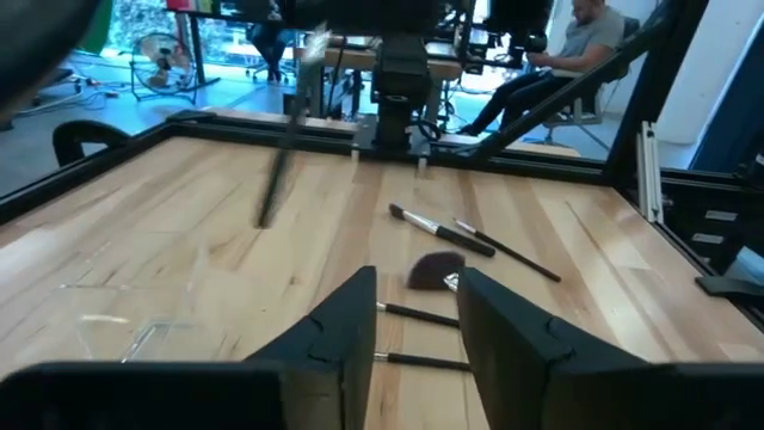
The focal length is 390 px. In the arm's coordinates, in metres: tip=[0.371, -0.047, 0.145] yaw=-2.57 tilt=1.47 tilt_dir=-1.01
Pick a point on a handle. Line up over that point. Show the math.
Handle: pixel (444, 233)
Spot straight below the gripper: below the image
Error right in the image: about 0.066 m
Error up in the image: about 0.298 m
Image right, in the arm's axes = (cos(yaw), sin(yaw)) = (cos(-2.57), sin(-2.57)) = (-0.841, -0.541)
Image up, in the arm's axes = (-sin(yaw), cos(yaw)) = (0.541, -0.841)
Move = error right * image right + error up * image up = 0.066 * (-0.841, -0.541) + 0.298 * (0.541, -0.841) = (0.106, -0.286) m
New position = tip + move = (0.371, -0.047) + (0.106, -0.286) = (0.477, -0.333) m
Distance to move = sqrt(0.106^2 + (-0.286)^2) = 0.305 m
Lined up already (within 0.02 m)? 0.305 >= 0.02, so no
